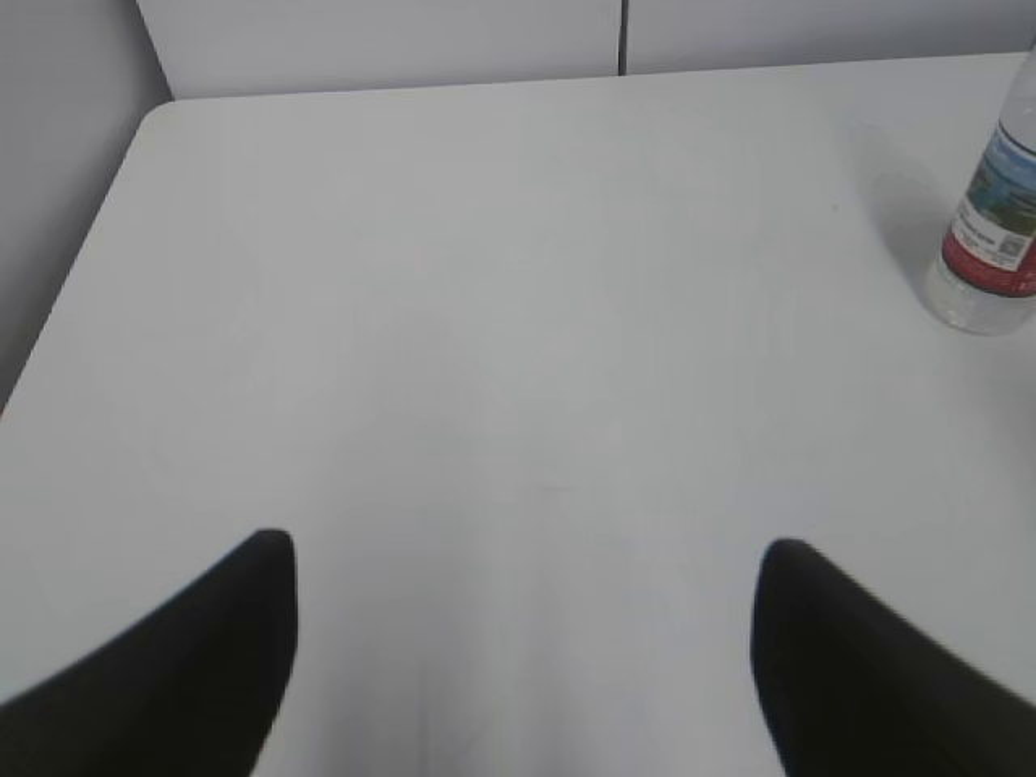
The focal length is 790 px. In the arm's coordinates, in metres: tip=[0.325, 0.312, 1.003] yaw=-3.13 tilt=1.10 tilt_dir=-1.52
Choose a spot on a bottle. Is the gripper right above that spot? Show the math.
Bottle: at (996, 227)
Where the gripper would land: below the image
Gap right in the image ≈ 0.224 m
Gap up in the image ≈ 0.270 m
Image right, in the arm's axes = (cos(yaw), sin(yaw)) = (cos(-3.13), sin(-3.13)) = (-1.000, -0.012)
Image up, in the arm's axes = (-sin(yaw), cos(yaw)) = (0.012, -1.000)
Move = gap right * image right + gap up * image up = 0.224 * (-1.000, -0.012) + 0.270 * (0.012, -1.000) = (-0.221, -0.273) m
Target = tip + move = (0.325, 0.312) + (-0.221, -0.273) = (0.104, 0.039) m
Distance to move = sqrt((-0.221)^2 + (-0.273)^2) = 0.351 m
Lined up (within 0.02 m)? 0.351 >= 0.02, so no
